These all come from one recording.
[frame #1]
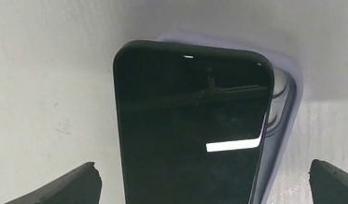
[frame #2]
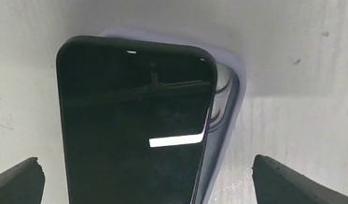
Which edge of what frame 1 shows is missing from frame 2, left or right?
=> left
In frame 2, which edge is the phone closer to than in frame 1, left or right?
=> left
